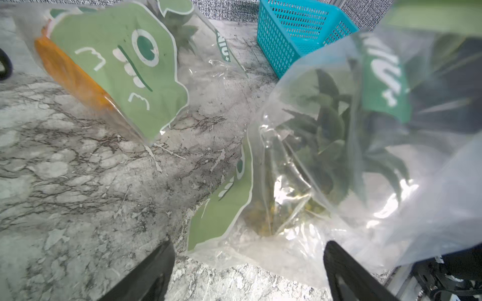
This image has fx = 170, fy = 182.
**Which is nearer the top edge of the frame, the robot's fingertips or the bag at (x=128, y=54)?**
the bag at (x=128, y=54)

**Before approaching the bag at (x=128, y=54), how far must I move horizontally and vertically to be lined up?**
left 6.1 in, up 3.8 in

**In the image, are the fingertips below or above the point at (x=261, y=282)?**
above

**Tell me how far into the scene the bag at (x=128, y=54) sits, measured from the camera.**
roughly 8.6 in

